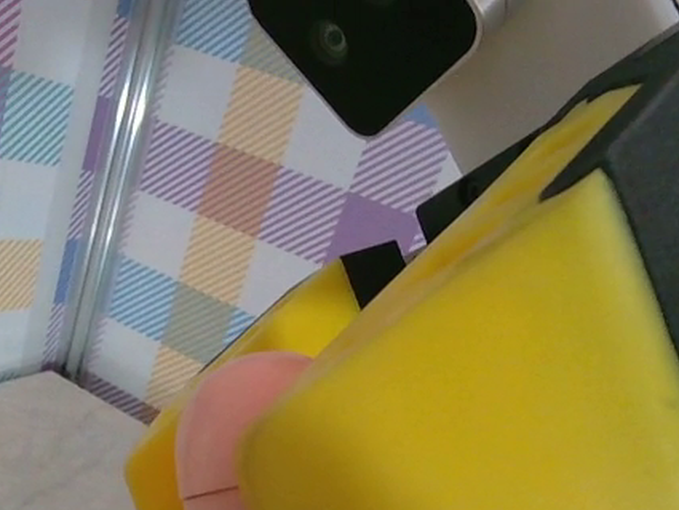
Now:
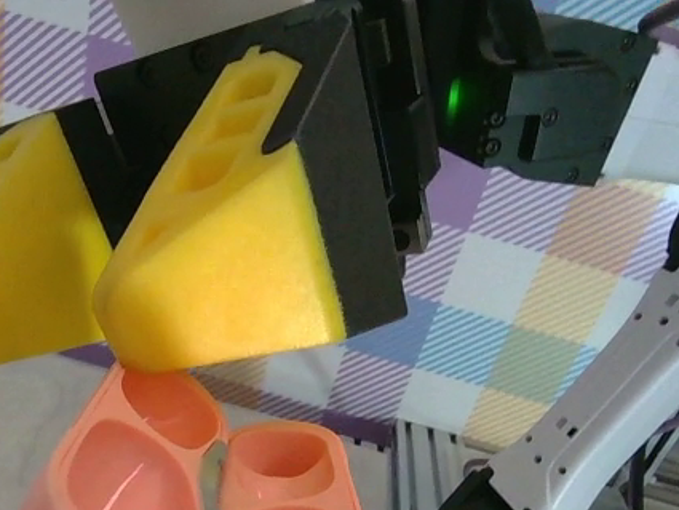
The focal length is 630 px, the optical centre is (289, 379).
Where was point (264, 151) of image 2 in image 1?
moved
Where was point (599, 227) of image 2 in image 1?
out of view
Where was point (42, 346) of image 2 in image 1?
moved
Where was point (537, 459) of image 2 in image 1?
out of view
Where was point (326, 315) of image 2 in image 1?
moved
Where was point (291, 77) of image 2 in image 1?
moved
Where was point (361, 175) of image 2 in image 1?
moved
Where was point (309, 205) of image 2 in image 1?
moved
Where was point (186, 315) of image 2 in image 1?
moved
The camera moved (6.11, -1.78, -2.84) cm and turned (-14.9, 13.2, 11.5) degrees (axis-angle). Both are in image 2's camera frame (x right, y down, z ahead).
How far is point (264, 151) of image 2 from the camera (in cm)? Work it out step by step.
In image 1: it moved, so can't triangulate
Depth ≈ 9.4 cm
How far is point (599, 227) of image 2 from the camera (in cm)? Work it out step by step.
In image 1: out of view, so can't triangulate
Depth ≈ 66.5 cm
